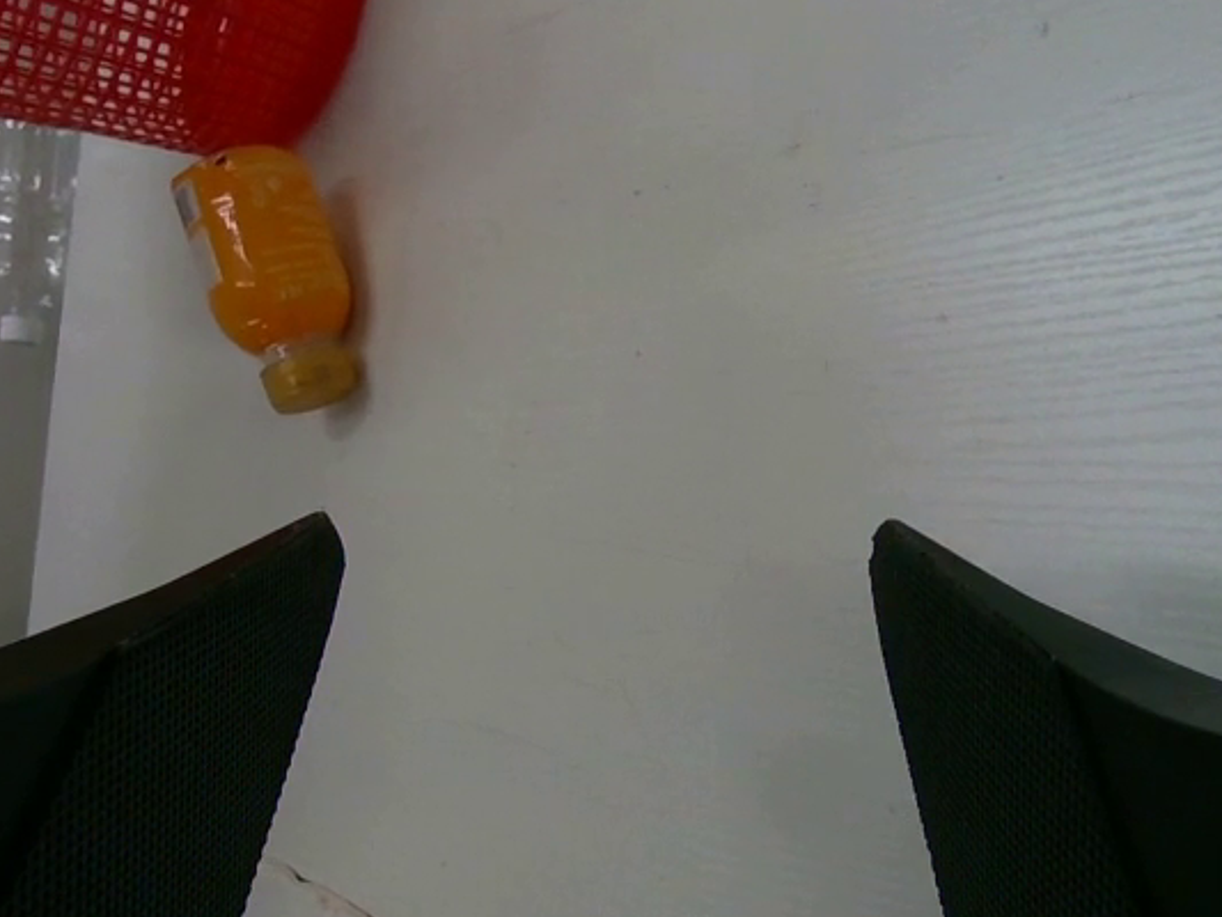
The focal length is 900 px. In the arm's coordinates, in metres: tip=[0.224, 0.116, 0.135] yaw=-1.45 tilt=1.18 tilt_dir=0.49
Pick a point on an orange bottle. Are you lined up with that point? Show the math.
Orange bottle: at (253, 207)
Going straight down, the gripper lands at: (921, 547)
Error right in the image: about -0.276 m
Error up in the image: about 0.151 m
Image right, in the arm's axes = (cos(yaw), sin(yaw)) = (cos(-1.45), sin(-1.45)) = (0.121, -0.993)
Image up, in the arm's axes = (-sin(yaw), cos(yaw)) = (0.993, 0.121)
Move = error right * image right + error up * image up = -0.276 * (0.121, -0.993) + 0.151 * (0.993, 0.121) = (0.117, 0.292) m
New position = tip + move = (0.224, 0.116) + (0.117, 0.292) = (0.341, 0.408) m
Distance to move = sqrt(0.117^2 + 0.292^2) = 0.315 m
Lined up (within 0.02 m)? 0.315 >= 0.02, so no
